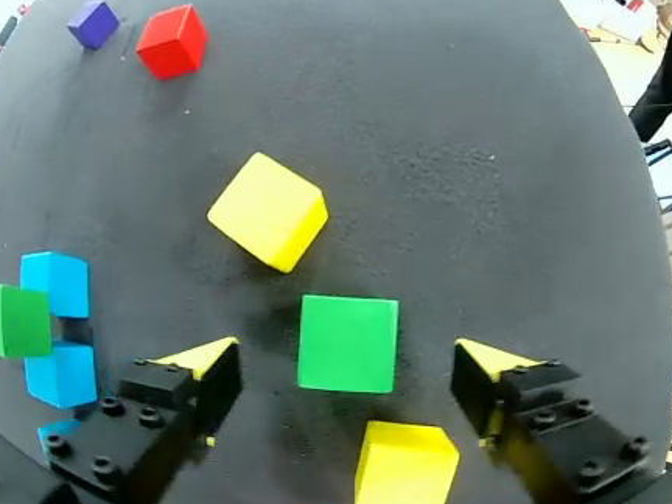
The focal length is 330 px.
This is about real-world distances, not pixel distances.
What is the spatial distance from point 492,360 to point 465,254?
5.2cm

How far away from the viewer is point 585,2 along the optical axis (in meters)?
0.89

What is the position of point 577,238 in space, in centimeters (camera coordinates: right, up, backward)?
(11.6, 0.4, -12.7)

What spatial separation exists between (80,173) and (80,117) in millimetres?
49

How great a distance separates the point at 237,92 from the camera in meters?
0.15

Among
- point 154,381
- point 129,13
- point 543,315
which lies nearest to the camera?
point 154,381

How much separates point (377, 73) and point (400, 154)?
0.05 meters

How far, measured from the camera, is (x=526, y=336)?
0.12 meters

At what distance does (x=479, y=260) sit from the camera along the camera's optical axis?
129 millimetres

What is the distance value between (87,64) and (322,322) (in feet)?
0.87

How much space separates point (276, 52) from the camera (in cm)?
15.6

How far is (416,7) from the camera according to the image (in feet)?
0.52

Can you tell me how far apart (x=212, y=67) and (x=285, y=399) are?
0.18 meters

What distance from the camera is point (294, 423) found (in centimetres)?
12.2

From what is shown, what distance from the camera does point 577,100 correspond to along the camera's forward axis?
0.459ft

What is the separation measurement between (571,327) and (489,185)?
0.08 metres

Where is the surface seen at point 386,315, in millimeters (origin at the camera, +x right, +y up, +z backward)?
(15, -20, -99)

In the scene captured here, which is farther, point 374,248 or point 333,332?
point 374,248

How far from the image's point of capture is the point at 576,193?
0.13 metres

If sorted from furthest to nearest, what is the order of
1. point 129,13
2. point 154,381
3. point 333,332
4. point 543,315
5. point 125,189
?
point 129,13, point 125,189, point 543,315, point 333,332, point 154,381

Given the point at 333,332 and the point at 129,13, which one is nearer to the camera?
the point at 333,332

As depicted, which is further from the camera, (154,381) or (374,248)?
(374,248)

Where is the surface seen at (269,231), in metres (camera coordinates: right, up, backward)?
(-0.022, 0.007, -0.105)
